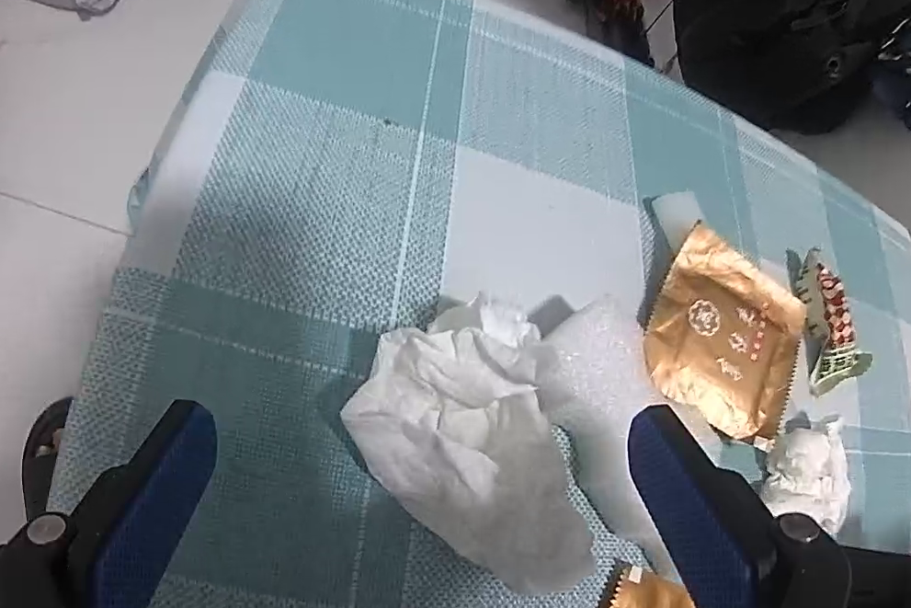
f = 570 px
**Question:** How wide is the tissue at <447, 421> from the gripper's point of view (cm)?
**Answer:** 4.1 cm

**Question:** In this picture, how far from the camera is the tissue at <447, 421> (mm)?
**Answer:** 120 mm

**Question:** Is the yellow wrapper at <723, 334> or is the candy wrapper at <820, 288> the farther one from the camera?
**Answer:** the candy wrapper

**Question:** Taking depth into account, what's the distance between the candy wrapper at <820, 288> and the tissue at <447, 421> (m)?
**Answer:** 0.191 m

